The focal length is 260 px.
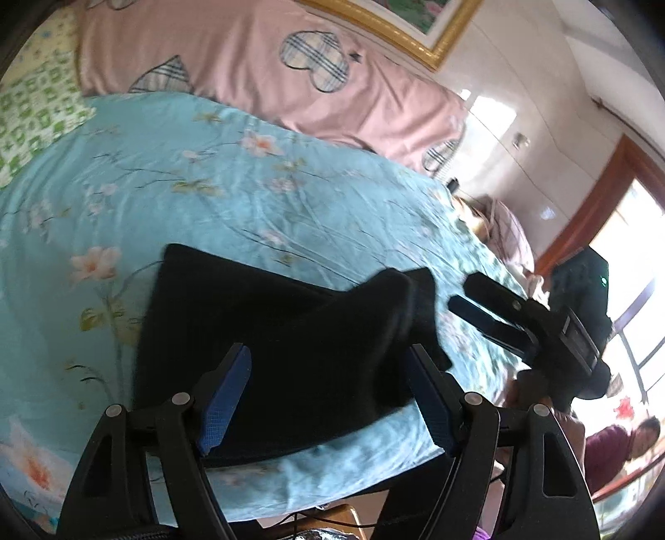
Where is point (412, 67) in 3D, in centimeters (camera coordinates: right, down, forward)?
(32.4, -80.6, 68.3)

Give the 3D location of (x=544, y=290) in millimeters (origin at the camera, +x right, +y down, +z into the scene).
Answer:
(1643, 83, 1418)

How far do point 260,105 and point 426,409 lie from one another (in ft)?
2.26

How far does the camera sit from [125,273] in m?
0.20

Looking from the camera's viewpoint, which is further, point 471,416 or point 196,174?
point 196,174

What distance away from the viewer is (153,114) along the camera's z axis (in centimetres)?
36.8

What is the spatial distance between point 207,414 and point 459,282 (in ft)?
1.52

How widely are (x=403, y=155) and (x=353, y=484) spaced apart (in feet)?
2.87

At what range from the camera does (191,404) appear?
66mm

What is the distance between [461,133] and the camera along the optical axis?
2.591ft

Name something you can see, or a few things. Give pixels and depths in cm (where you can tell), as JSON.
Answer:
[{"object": "folded black pants", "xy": [283, 341]}, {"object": "bed", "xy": [258, 200], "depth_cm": 37.4}]

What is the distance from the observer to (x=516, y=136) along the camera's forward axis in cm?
102.5

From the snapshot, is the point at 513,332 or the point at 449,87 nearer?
the point at 513,332

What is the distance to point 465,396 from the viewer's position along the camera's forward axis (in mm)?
71

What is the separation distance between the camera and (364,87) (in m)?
0.58

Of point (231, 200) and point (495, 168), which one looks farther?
point (495, 168)

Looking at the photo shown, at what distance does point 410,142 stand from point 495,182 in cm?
96.6

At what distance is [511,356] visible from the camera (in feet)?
1.11
